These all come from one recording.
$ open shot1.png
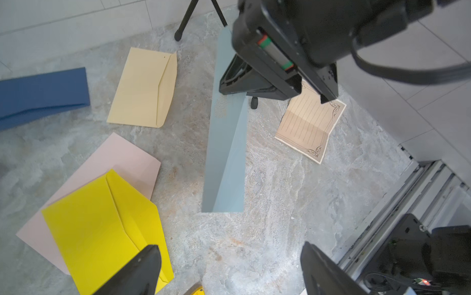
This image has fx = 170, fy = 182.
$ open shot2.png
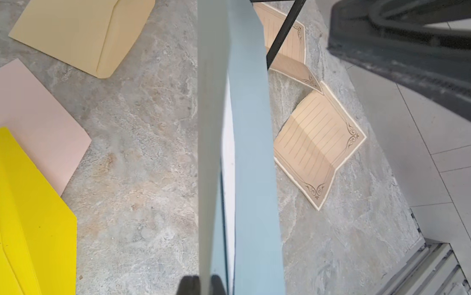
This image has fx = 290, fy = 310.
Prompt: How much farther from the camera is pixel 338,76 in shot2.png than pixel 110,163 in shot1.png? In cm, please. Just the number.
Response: 29.7

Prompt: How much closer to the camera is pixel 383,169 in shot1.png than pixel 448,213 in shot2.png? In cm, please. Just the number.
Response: 21.2

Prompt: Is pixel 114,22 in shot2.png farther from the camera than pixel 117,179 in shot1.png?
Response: yes

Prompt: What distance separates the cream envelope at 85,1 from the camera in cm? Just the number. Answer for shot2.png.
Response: 35.8

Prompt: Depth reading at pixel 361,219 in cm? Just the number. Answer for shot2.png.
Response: 55.3

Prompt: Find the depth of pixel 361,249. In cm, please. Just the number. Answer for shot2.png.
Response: 53.4

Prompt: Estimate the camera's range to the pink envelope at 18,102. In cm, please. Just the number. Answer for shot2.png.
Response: 29.1

